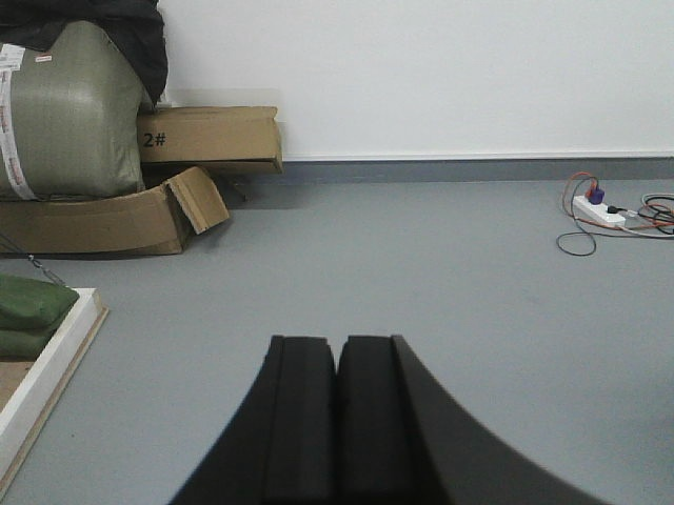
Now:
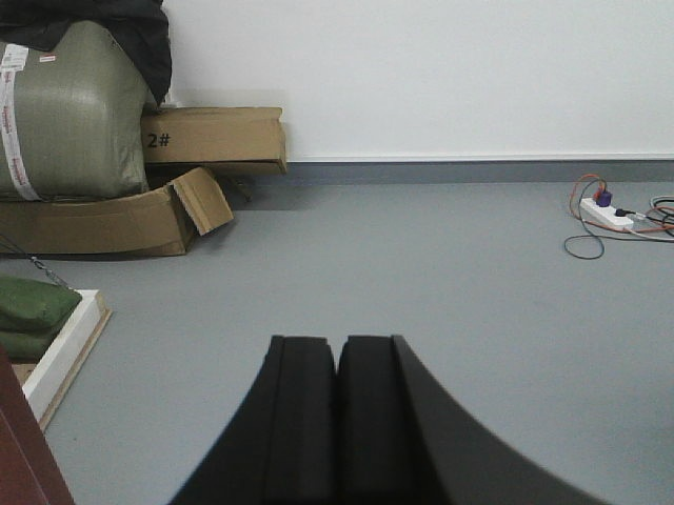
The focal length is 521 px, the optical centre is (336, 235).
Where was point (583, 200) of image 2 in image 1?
[576, 198]
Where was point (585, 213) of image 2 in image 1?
[577, 210]
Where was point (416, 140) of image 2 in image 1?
[411, 139]
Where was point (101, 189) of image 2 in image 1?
[98, 188]
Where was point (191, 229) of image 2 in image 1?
[187, 228]
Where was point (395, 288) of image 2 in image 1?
[390, 285]
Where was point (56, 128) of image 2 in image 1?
[52, 128]
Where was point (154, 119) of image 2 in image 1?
[150, 119]
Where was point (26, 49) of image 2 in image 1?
[22, 49]
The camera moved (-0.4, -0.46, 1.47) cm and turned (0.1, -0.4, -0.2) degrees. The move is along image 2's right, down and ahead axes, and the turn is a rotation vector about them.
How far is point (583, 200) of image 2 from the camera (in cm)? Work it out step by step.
In image 1: (576, 198)
Lens distortion: small
Without the rotation = (576, 198) rotated by (-0.1, 0.4, 0.2) degrees = (581, 200)
Disparity in x = 581 - 583 = -2 px, too small to triangulate
Estimated depth ~ 208.0 cm
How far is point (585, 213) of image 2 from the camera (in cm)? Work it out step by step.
In image 1: (577, 210)
Lens distortion: small
Without the rotation = (577, 210) rotated by (-0.1, 0.4, 0.2) degrees = (581, 212)
Disparity in x = 581 - 585 = -4 px, too small to triangulate
Estimated depth ~ 203.2 cm
